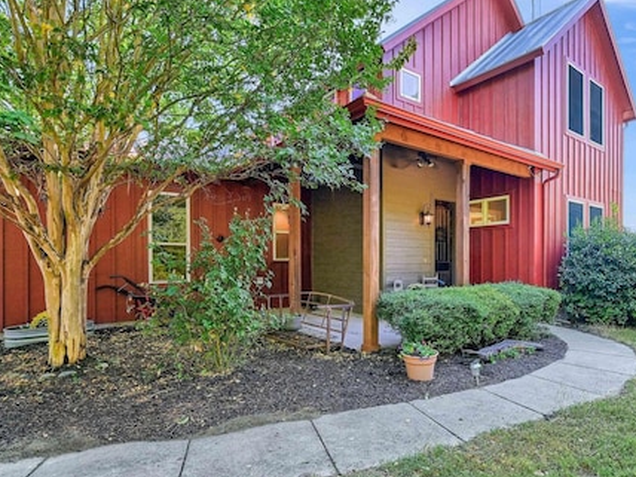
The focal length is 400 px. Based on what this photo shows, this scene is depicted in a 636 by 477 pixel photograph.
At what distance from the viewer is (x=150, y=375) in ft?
14.8

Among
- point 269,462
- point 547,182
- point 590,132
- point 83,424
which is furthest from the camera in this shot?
point 590,132

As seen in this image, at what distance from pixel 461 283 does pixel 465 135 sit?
2.24m

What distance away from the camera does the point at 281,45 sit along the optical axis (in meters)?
3.84

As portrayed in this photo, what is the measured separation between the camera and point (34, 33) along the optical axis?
4.02 m

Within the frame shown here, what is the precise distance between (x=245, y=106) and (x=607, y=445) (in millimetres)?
4209

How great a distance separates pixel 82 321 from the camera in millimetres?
4984

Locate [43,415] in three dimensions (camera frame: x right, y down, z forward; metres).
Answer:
(-2.25, 1.49, 3.57)

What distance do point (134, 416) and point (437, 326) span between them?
3.22m

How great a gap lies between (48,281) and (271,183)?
2763 millimetres

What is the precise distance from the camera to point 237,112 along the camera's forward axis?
4.22 metres

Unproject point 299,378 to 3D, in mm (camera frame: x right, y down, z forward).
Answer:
(-180, 1516, 4270)

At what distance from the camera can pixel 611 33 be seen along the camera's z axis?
9748 millimetres

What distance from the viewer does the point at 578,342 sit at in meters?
5.62

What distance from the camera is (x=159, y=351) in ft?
17.9

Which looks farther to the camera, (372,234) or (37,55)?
(372,234)

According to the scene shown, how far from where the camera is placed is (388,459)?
2530 millimetres

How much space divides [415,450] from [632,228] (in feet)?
27.4

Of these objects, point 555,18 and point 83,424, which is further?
point 555,18

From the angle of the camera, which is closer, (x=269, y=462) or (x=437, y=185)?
(x=269, y=462)

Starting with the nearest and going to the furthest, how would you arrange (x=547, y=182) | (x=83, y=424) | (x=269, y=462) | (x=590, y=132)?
1. (x=269, y=462)
2. (x=83, y=424)
3. (x=547, y=182)
4. (x=590, y=132)

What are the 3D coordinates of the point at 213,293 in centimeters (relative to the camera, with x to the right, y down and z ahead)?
(-101, 56, 413)

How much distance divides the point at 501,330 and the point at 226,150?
447 centimetres
